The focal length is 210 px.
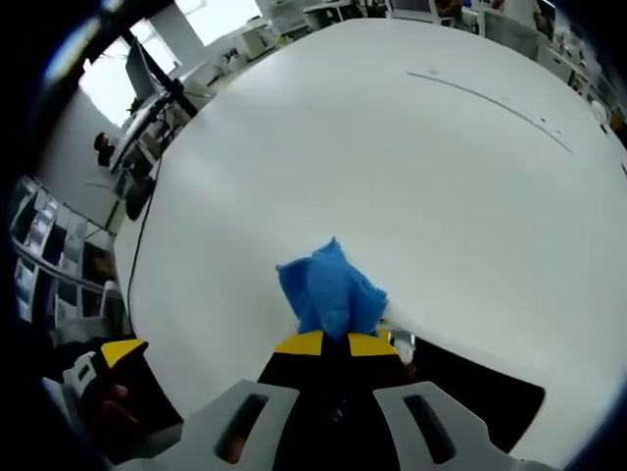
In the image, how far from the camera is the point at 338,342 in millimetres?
104

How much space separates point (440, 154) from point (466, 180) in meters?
0.037

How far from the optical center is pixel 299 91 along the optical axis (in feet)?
0.888

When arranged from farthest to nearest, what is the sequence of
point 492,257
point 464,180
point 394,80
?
point 394,80 → point 464,180 → point 492,257

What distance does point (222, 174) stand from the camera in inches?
9.38

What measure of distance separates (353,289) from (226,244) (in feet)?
0.462

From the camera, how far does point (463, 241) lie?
13.6 cm

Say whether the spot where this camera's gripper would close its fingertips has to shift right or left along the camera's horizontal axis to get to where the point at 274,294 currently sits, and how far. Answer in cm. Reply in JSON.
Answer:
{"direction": "left", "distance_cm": 5.3}

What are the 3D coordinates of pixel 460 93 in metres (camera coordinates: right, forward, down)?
(0.193, 0.192, -0.210)

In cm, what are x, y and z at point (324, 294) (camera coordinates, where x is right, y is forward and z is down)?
(-0.1, 11.8, 3.2)

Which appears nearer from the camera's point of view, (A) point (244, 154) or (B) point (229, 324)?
(B) point (229, 324)

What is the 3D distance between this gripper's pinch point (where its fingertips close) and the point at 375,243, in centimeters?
6.5

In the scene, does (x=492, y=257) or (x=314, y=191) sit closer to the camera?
(x=492, y=257)

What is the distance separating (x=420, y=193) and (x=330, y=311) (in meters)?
0.120

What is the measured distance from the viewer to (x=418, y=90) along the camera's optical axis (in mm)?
209

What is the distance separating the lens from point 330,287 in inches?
4.67

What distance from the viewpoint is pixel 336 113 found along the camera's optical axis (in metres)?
0.224

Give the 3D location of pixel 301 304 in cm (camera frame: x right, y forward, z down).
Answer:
(-1.6, 13.2, 4.2)

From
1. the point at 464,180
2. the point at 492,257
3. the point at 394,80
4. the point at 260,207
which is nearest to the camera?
the point at 492,257

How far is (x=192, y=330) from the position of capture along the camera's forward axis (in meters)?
0.171

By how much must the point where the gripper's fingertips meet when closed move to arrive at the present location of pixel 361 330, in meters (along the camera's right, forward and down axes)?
(0.010, -0.014, -0.002)

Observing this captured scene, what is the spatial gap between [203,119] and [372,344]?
0.516 meters

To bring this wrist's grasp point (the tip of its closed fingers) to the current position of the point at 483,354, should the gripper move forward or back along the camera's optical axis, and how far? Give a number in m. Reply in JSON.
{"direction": "back", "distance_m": 0.026}

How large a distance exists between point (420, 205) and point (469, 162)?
79 millimetres

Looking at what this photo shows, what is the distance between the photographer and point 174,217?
24.2 centimetres

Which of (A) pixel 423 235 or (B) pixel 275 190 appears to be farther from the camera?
(B) pixel 275 190

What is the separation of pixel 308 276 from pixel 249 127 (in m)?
0.261
